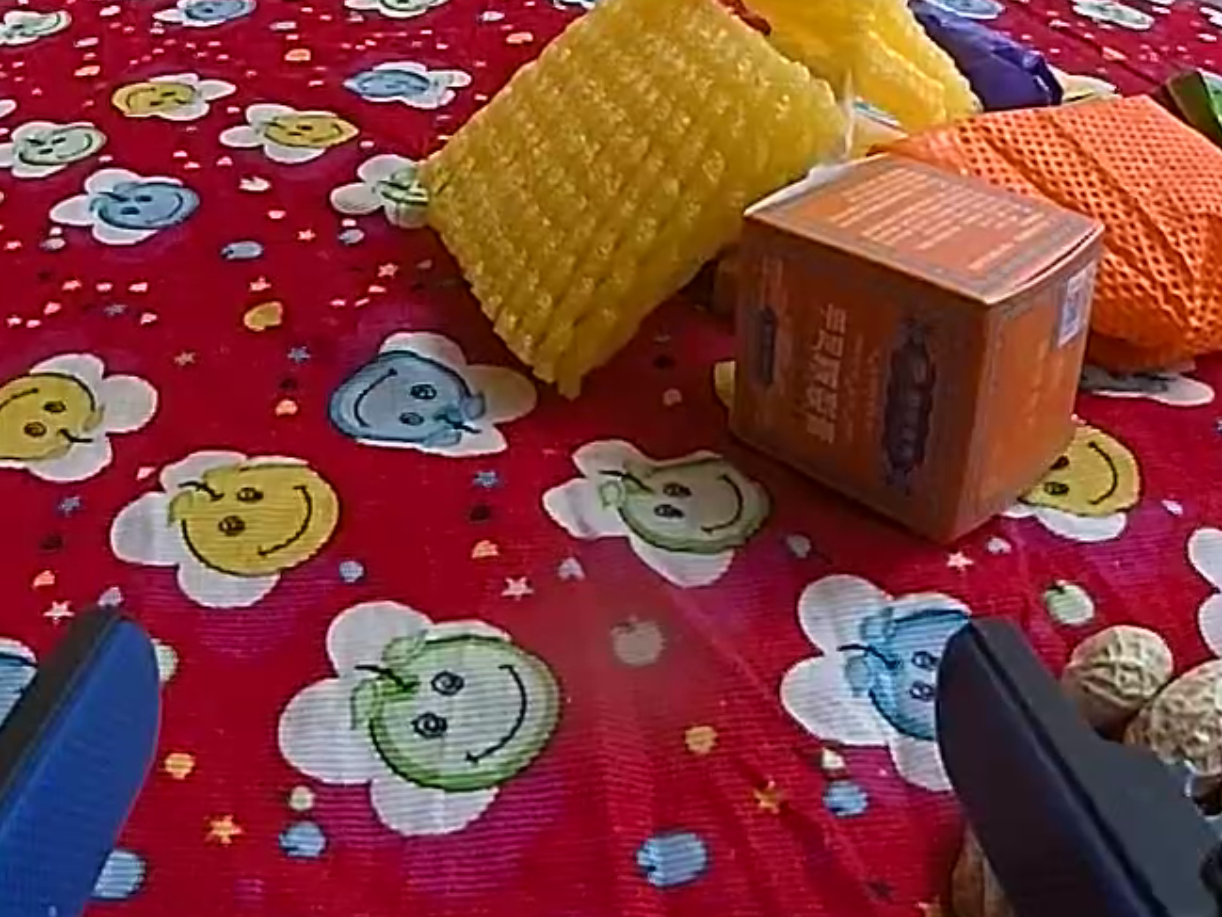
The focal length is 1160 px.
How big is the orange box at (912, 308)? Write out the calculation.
True size ≈ 5.7 cm
Opposite edges: (856, 497), (953, 174)
Apparent size = √((953 − 856)² + (497 − 174)²) = 337 px
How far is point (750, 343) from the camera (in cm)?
19.4
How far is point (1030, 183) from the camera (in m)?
0.222
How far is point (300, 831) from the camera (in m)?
0.138
